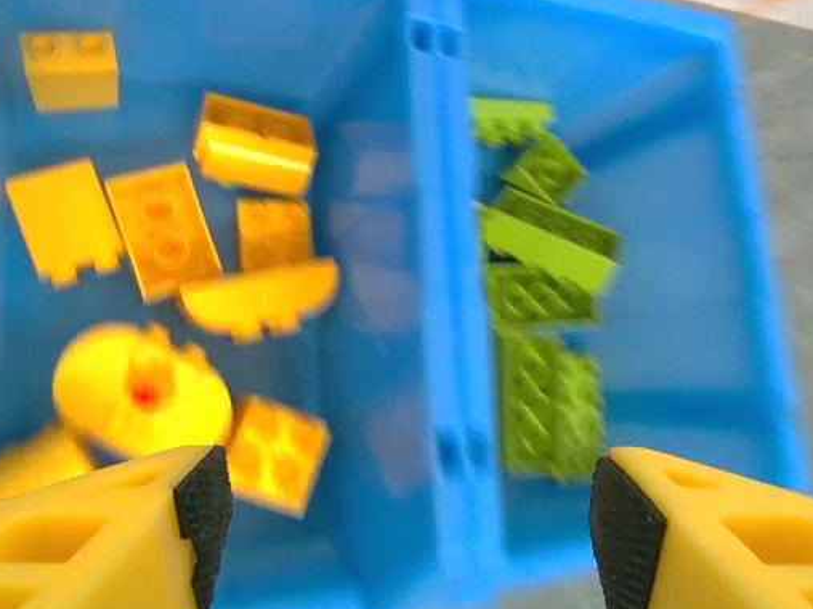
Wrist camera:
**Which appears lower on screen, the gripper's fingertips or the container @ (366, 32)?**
The gripper's fingertips are lower in the photo.

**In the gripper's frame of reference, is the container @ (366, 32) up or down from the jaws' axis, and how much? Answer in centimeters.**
The gripper's vertical error to the container @ (366, 32), expressed in its own frame, is 3.9 centimeters up.

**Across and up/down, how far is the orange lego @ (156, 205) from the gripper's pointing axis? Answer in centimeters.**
Go 10.2 centimeters to the left and 2.4 centimeters down.

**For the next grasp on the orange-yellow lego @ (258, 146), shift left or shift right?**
Left, that's it.

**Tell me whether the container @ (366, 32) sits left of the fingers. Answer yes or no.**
Yes.

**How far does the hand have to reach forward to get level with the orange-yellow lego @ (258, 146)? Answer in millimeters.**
Still 185 millimeters.

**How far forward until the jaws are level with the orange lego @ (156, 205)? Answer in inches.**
That'd be 6.3 inches.

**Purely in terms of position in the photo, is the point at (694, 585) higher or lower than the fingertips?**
The point at (694, 585) is lower in the photo.

